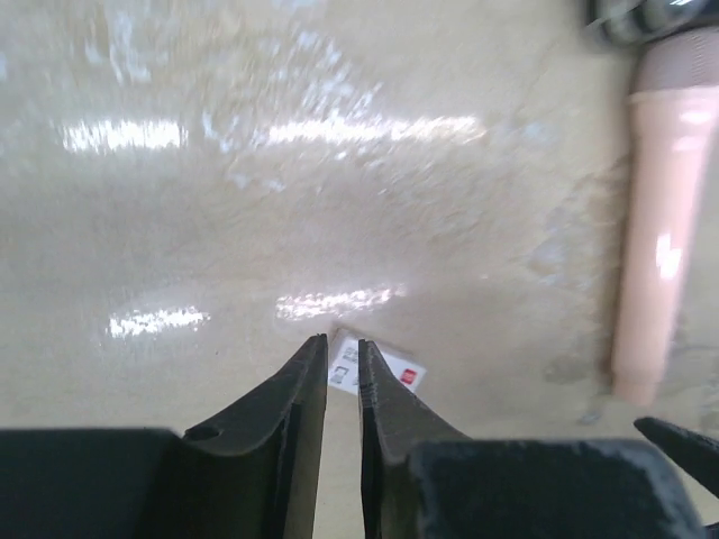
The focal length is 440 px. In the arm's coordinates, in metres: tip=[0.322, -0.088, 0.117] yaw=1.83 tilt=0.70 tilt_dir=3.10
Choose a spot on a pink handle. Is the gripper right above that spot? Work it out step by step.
Pink handle: pixel (675, 120)
Going straight down, the gripper lands at: (305, 284)
Error right in the picture ≈ 0.203 m
Error up in the picture ≈ 0.092 m
Picture right, in the arm's axes = (cos(yaw), sin(yaw)) = (cos(1.83), sin(1.83)) = (-0.256, 0.967)
Picture up, in the arm's axes = (-sin(yaw), cos(yaw)) = (-0.967, -0.256)
Move = error right × picture right + error up × picture up = 0.203 × (-0.256, 0.967) + 0.092 × (-0.967, -0.256) = (-0.141, 0.173) m
Target = tip + move = (0.322, -0.088) + (-0.141, 0.173) = (0.181, 0.085) m
Length of the move = √((-0.141)² + 0.173²) = 0.223 m
Lined up (within 0.02 m)? 0.223 ≥ 0.02, so no
